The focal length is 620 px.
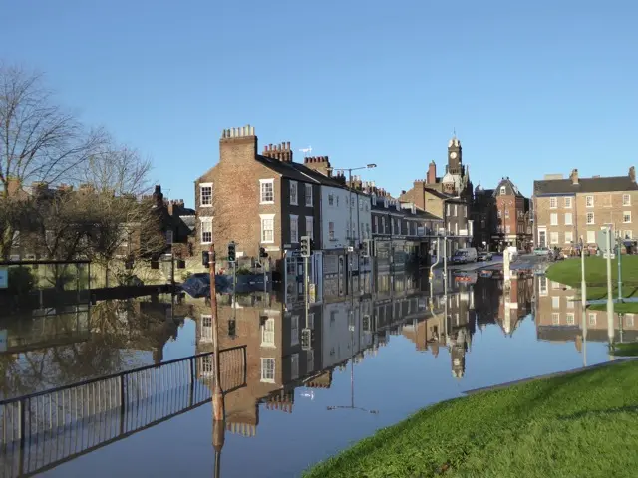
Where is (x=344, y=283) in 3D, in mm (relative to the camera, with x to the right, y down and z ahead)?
(2125, 3708, 51594)

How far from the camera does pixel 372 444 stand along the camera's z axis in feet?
30.5

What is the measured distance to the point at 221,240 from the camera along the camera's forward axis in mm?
52531

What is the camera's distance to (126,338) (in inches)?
877

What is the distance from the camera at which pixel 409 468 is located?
23.0 ft

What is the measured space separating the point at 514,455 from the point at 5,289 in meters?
32.3

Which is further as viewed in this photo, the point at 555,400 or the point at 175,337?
the point at 175,337

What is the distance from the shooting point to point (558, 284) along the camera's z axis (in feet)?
149

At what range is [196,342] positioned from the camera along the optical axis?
21.0 metres

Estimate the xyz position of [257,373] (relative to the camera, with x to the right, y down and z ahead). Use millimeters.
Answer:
(-1553, 3421, 15633)

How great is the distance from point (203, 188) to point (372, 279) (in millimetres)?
17686

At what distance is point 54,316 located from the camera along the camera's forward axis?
3070 centimetres

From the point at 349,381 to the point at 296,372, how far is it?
160 centimetres

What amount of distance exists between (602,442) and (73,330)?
2273 cm

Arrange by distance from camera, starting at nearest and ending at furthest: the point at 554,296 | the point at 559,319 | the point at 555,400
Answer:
the point at 555,400, the point at 559,319, the point at 554,296

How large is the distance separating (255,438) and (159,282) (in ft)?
132

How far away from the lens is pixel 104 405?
1223 cm

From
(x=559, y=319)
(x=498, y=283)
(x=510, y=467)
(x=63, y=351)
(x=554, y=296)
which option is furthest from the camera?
(x=498, y=283)

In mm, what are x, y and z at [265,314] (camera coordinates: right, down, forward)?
(-2473, 3490, 28625)

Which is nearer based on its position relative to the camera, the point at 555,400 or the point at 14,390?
the point at 555,400

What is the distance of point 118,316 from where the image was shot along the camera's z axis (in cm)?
2988

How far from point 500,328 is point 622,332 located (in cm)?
485

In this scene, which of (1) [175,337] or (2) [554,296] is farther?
(2) [554,296]
